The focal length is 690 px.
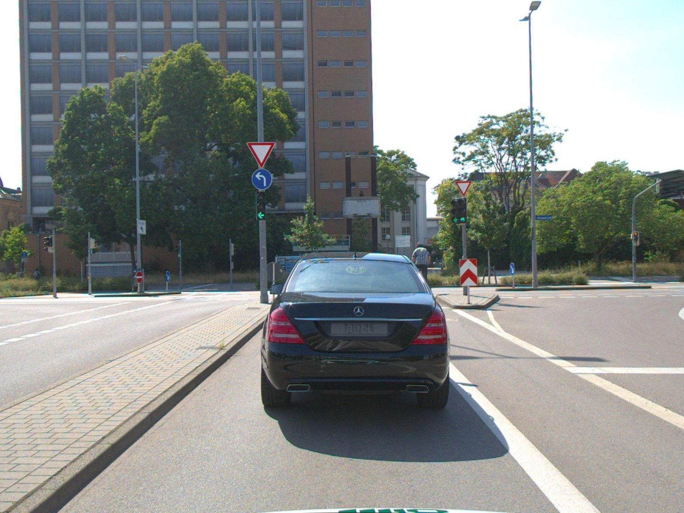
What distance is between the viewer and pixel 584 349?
37.3 ft

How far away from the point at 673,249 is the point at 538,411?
61098 millimetres

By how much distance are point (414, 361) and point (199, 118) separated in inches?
2186

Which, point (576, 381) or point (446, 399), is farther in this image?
point (576, 381)

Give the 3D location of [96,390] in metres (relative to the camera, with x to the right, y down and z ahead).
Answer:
(-2.54, 1.32, 7.20)

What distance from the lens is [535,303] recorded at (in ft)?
68.9

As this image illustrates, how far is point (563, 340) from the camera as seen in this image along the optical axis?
40.7 feet

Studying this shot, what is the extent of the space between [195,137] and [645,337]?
50.2 m

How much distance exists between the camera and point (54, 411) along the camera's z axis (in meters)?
6.26

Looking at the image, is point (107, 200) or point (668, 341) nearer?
point (668, 341)

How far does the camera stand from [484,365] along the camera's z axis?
31.6ft

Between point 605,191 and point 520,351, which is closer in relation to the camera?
point 520,351

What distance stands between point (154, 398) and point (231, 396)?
0.92 m

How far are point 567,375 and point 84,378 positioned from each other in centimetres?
596

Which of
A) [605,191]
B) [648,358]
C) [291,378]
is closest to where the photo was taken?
[291,378]

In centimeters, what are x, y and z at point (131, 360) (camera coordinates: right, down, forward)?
(-279, 132, 923)

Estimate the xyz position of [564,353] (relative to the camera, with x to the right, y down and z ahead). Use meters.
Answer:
(3.52, 1.45, 10.82)

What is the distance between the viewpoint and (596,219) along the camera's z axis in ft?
158

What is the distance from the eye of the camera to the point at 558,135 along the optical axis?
77.4m

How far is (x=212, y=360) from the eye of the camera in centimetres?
926

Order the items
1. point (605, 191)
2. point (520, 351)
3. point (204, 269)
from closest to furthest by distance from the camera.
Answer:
point (520, 351), point (605, 191), point (204, 269)

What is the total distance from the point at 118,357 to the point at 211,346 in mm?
1547

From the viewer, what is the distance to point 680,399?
7.31 metres
